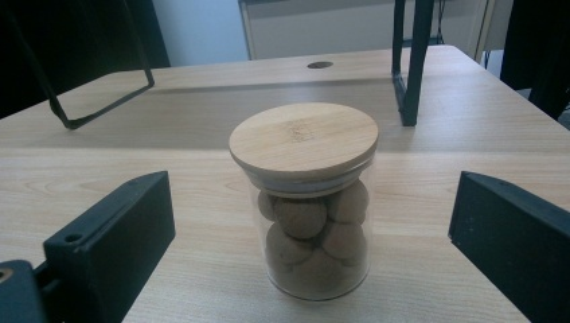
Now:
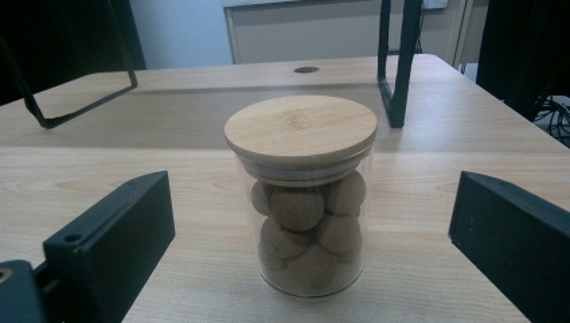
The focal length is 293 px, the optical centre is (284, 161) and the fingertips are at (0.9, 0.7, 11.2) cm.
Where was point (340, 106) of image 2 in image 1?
[343, 116]
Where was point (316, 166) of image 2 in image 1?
[315, 179]
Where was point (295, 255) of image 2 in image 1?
[299, 260]
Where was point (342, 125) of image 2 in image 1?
[343, 137]
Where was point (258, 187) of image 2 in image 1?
[263, 197]
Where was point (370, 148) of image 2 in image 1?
[371, 159]
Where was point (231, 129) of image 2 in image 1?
[235, 141]
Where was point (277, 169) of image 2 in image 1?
[278, 183]
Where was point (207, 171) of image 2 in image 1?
[220, 172]
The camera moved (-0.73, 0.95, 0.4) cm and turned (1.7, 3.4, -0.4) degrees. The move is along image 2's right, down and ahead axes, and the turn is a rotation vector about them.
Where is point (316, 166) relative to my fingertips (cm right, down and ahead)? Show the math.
In image 1: (315, 179)
Lens distortion: small
Without the rotation = (315, 179) rotated by (-1.7, -3.4, 0.4) degrees = (297, 188)
Disparity in y = 188 − 166 = 22 px
Pixels from centre = 188 − 161 = 27 px
Depth = (focal length × move down − pixels from centre × move ahead) / disparity = (293 × 0.95 − 27 × 0.4) / 22 = (278.35 − 10.8) / 22 = 267.55 / 22 = 12.2 cm
Right of the camera = (x − centre x) × depth / focal length = (316 − 284) × 12.2 / 293 = 1.3 cm
Down from the camera = (y − centre y) × depth / focal length = (166 − 161) × 12.2 / 293 = 0.2 cm
Offset = (right, down, depth) − fingertips = (1.3, 0.2, 12.2) − (0.9, 0.7, 11.2) = (0.4, -0.5, 1.0) cm
Between the fingers? maybe
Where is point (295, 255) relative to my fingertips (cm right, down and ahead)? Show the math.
In image 1: (299, 260)
Lens distortion: small
Without the rotation = (299, 260) rotated by (-1.7, -3.4, 0.4) degrees = (281, 270)
Disparity in y = 270 − 255 = 15 px
Pixels from centre = 270 − 161 = 109 px
Depth = (focal length × move down − pixels from centre × move ahead) / disparity = (293 × 0.95 − 109 × 0.4) / 15 = (278.35 − 43.6) / 15 = 234.75 / 15 = 15.7 cm
Right of the camera = (x − centre x) × depth / focal length = (295 − 284) × 15.7 / 293 = 0.6 cm
Down from the camera = (y − centre y) × depth / focal length = (255 − 161) × 15.7 / 293 = 5.0 cm
Offset = (right, down, depth) − fingertips = (0.6, 5.0, 15.7) − (0.9, 0.7, 11.2) = (-0.3, 4.3, 4.5) cm
Between the fingers? no
